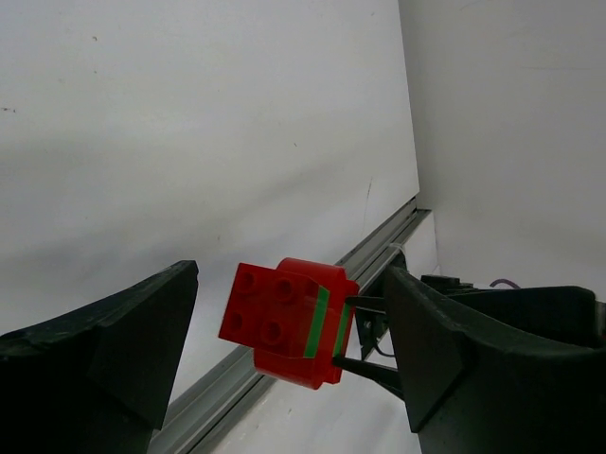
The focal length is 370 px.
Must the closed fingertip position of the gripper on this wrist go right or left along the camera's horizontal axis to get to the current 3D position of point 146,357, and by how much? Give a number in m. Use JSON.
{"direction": "left", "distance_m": 0.038}

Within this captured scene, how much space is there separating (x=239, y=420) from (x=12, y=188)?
28.0 cm

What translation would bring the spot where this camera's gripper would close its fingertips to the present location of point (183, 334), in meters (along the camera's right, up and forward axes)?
(-0.037, -0.021, -0.015)

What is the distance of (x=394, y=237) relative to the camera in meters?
0.71

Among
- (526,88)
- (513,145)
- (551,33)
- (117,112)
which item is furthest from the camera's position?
(513,145)

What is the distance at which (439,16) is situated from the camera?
697 millimetres

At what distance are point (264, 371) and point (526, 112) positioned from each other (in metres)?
0.71

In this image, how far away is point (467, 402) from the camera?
0.07m

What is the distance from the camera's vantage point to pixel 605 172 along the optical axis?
63.8 cm

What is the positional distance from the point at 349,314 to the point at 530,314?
0.303ft

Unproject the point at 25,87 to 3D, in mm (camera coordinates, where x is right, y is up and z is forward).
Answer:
(-166, 85, 220)

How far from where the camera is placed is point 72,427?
0.236 feet

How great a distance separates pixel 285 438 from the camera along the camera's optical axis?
0.42 meters

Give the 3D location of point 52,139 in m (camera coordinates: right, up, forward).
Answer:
(-0.158, 0.057, 0.232)

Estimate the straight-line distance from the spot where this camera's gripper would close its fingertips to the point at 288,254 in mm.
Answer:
279

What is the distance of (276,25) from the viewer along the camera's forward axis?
405 mm

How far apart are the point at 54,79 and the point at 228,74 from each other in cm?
15.6

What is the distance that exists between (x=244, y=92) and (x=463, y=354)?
1.138ft

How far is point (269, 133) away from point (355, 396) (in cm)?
41.1

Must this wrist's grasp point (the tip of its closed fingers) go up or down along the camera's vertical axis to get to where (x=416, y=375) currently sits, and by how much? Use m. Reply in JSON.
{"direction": "down", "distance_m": 0.024}

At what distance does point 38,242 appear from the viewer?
0.23 meters

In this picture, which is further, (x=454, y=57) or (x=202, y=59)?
(x=454, y=57)

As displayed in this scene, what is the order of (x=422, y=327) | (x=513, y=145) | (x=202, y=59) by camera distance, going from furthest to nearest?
(x=513, y=145), (x=202, y=59), (x=422, y=327)

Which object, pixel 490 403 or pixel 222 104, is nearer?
pixel 490 403

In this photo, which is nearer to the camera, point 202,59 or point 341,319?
point 341,319

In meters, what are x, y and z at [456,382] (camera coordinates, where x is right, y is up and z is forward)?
(0.033, -0.032, 0.078)

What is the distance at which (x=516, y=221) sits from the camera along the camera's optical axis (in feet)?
2.45
